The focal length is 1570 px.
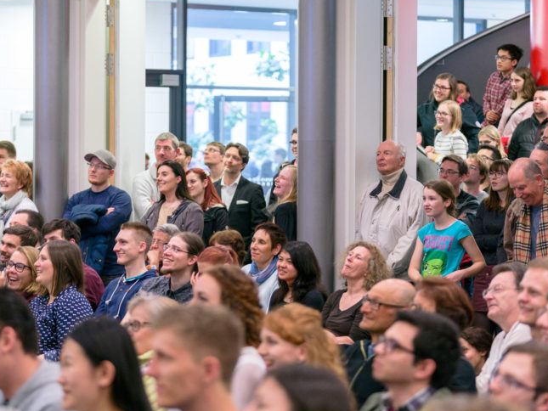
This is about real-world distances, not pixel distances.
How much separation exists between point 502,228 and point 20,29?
12152 millimetres

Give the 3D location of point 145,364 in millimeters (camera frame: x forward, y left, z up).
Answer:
(6124, 502, -623)

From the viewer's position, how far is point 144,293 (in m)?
8.72

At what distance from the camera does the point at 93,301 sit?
9.34m

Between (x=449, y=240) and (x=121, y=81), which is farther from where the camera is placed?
(x=121, y=81)

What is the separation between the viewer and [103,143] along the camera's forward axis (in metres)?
12.0

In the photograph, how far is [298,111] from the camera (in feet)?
34.7

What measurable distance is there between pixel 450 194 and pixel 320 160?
4.24ft

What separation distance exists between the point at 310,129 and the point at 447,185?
1357mm

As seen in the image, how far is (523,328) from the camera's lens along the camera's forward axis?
666 cm

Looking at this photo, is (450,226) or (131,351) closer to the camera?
(131,351)

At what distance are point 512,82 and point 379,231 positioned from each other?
13.6 ft

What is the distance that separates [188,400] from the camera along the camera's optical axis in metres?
3.88

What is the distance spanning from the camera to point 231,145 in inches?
477

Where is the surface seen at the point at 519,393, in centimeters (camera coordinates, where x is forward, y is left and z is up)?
(441, -69, -53)

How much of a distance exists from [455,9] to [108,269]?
1358 cm

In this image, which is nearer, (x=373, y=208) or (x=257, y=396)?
(x=257, y=396)

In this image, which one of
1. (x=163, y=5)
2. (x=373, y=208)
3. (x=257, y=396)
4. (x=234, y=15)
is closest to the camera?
(x=257, y=396)

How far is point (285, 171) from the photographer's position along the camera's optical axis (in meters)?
11.0

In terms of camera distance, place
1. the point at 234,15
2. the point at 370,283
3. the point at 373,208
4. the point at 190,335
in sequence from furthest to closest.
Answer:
1. the point at 234,15
2. the point at 373,208
3. the point at 370,283
4. the point at 190,335

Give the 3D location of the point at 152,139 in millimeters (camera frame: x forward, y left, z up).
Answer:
(19360, 1502, 814)

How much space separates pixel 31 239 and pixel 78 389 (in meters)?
5.67

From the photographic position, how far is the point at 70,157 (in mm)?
11825
